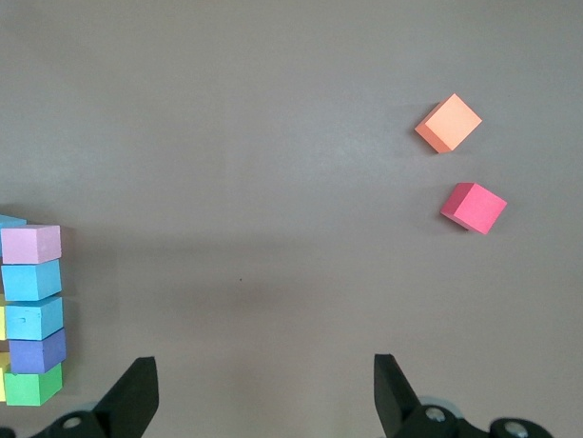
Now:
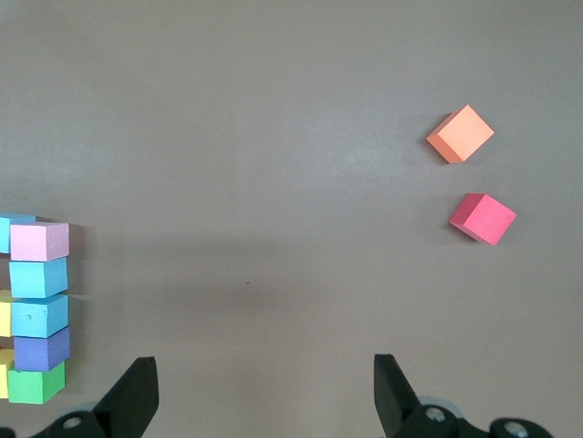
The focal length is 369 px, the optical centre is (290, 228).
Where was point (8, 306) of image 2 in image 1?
[1, 309]
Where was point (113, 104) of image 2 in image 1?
[100, 104]
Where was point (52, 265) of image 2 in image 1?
[45, 267]
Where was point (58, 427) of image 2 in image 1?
on the gripper
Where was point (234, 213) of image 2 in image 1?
[224, 210]
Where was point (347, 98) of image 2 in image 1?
[334, 91]
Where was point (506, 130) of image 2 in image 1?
[494, 118]
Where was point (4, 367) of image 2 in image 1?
[0, 370]
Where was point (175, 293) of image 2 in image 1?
[168, 292]
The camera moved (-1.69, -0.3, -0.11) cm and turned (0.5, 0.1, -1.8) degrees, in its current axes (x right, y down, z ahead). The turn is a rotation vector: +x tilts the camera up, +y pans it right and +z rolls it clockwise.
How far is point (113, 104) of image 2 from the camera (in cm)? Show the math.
In image 1: (100, 104)
Lens distortion: small
With the camera's turn undone = (100, 104) rotated by (-0.5, -0.1, 1.8) degrees = (104, 102)
Disparity in x = 104 - 113 = -9 px, too small to triangulate
Depth: about 63.3 cm
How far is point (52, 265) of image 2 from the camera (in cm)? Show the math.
In image 1: (45, 267)
Lens distortion: small
With the camera's turn undone = (45, 267) rotated by (-0.5, -0.1, 1.8) degrees = (43, 263)
Disparity in x = 43 - 52 = -9 px, too small to triangulate
Depth: about 62.8 cm
